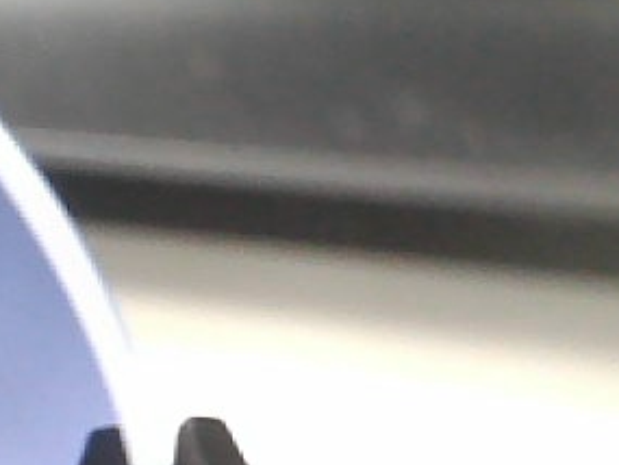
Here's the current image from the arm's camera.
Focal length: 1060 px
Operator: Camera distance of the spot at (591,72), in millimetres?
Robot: 326 millimetres
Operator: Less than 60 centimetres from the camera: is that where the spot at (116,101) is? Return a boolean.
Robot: true
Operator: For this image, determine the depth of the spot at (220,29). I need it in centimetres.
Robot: 34.5 centimetres
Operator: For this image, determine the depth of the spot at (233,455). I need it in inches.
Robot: 4.1 inches
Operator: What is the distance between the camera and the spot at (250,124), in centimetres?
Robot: 32.5 centimetres
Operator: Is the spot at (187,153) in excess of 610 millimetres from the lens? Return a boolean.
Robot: false
